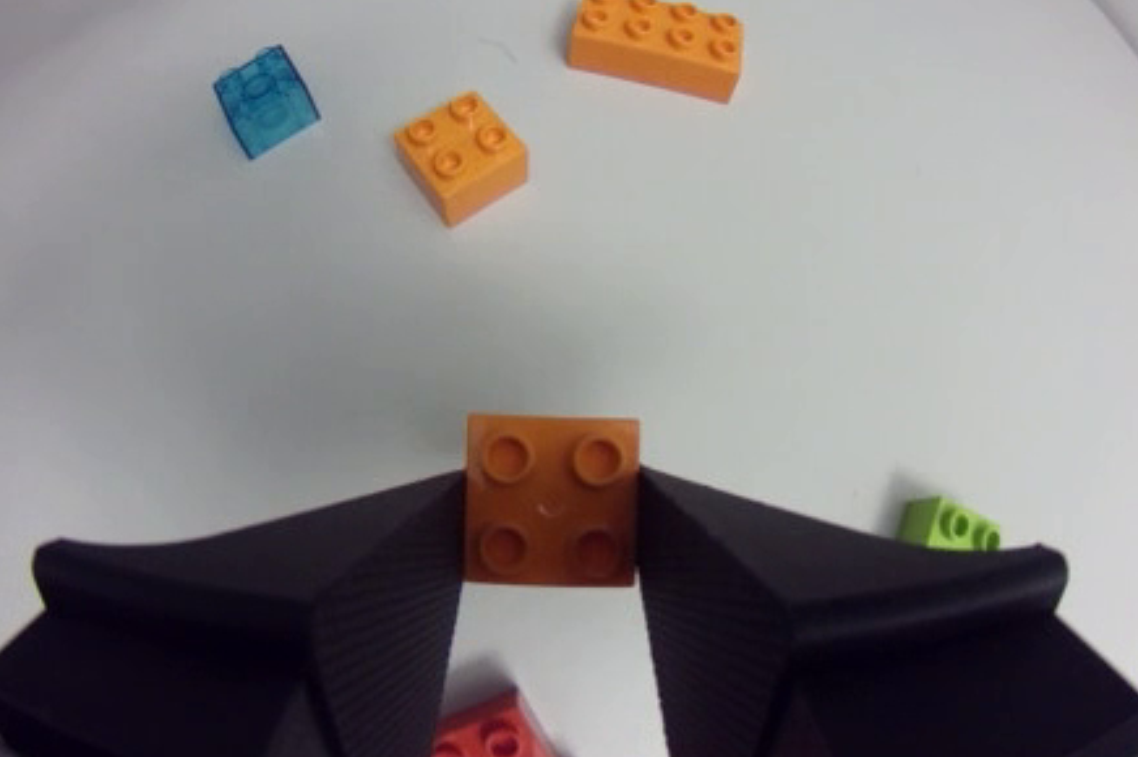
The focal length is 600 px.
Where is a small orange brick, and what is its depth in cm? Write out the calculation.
Location: (463, 152)
Endpoints: (419, 182), (505, 128)
Apparent span = sqrt((505 - 419)^2 + (182 - 128)^2) = 102 px
Actual span ≈ 3.1 cm
Distance = focal length * actual span / apparent span = 600 * 3.1 / 102 = 18.2 cm
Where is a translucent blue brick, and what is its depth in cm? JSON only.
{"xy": [264, 100], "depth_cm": 18.2}
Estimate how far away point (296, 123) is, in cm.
19.5
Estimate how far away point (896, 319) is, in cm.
18.7
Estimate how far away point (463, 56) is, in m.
0.21
